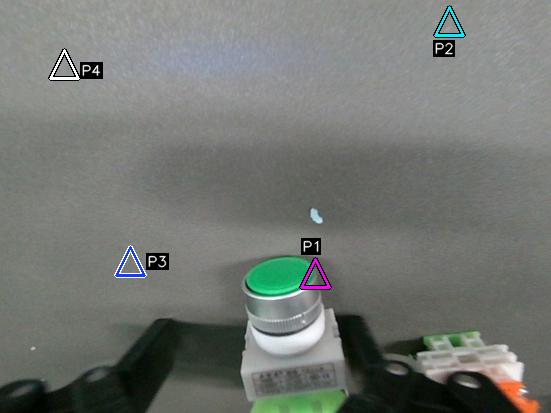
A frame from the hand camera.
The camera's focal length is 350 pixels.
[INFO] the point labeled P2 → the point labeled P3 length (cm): 14.2
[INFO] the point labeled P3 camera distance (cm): 13.8
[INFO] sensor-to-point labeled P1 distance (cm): 12.7
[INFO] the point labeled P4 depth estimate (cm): 11.6
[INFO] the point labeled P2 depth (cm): 11.1
